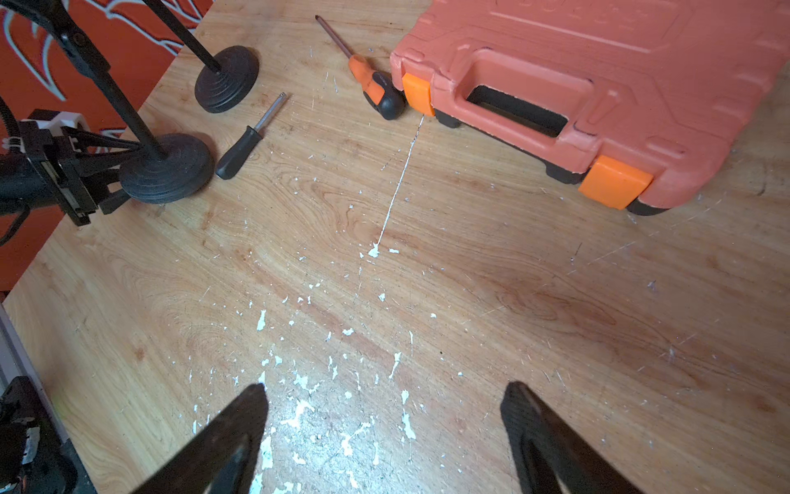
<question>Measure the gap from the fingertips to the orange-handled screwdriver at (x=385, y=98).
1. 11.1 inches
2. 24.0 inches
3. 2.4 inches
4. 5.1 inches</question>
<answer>1</answer>
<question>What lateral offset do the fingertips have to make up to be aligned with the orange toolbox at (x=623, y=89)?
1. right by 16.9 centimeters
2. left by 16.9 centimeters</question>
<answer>1</answer>
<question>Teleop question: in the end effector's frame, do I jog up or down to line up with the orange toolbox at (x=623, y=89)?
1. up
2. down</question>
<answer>1</answer>
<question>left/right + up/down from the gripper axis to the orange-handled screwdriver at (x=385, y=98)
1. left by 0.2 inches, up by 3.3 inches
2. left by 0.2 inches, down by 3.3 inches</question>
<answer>1</answer>
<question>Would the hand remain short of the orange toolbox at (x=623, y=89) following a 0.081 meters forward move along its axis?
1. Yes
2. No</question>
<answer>1</answer>
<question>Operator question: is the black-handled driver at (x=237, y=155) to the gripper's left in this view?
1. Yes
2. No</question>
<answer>1</answer>
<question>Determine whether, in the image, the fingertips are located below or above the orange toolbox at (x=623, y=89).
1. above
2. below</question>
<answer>2</answer>
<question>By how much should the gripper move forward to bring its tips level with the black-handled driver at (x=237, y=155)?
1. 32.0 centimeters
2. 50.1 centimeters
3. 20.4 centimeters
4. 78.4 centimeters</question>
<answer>1</answer>
